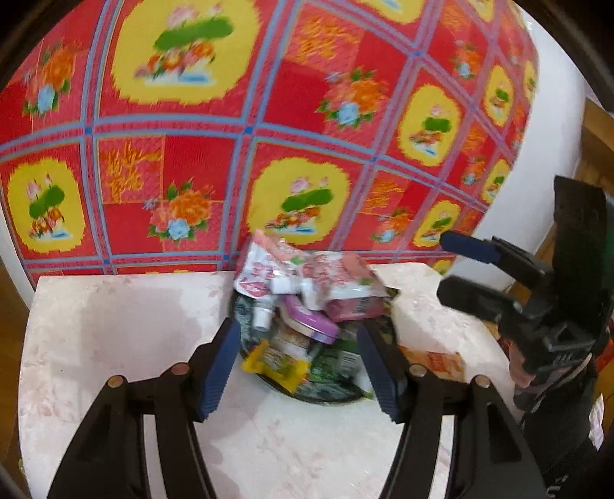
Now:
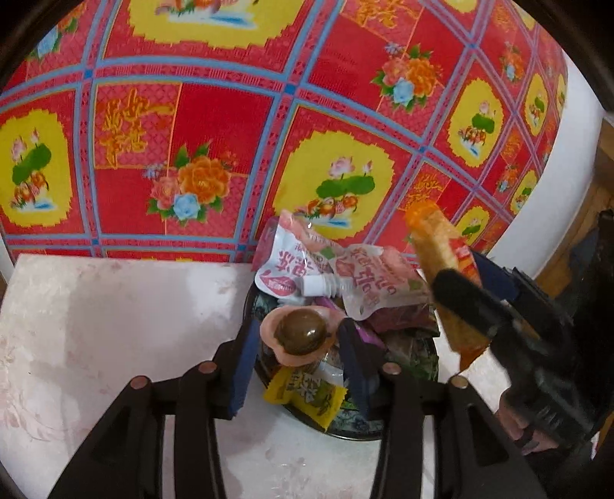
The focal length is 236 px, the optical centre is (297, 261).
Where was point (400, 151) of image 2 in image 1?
[352, 164]
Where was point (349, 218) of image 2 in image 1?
[313, 225]
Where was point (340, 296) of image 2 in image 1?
[302, 292]
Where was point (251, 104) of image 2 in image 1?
[220, 146]
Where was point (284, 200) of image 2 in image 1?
[256, 216]
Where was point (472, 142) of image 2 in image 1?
[427, 144]
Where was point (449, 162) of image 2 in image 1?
[404, 166]
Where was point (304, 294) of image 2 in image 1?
[274, 293]
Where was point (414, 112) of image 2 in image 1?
[361, 128]
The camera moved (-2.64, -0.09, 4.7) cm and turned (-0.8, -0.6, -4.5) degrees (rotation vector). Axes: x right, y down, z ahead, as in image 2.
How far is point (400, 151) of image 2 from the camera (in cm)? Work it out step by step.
Same point in image 1: (352, 164)
Lens distortion: too large to triangulate
Depth by eye ≈ 19.3 cm
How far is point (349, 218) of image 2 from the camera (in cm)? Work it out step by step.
Same point in image 1: (313, 225)
Lens distortion: small
Corrected for the turn = (313, 225) rotated by (0.8, 0.6, 4.5) degrees = (318, 223)
Parallax in x = 318 − 349 = -31 px
Pixels from centre = 318 − 297 = 21 px
Depth = (focal length × move right − pixels from centre × move ahead) ÷ parallax = (236 × (-2.64) − 21 × 4.7) ÷ (-31) = (-623.04 − 98.7) ÷ (-31) = -721.74 ÷ (-31) = 23.3 cm
